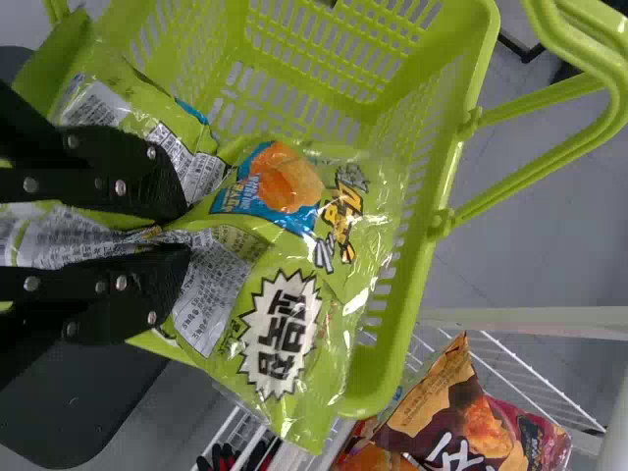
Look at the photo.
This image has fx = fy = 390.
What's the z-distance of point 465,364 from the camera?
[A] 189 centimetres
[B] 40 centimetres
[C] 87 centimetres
B
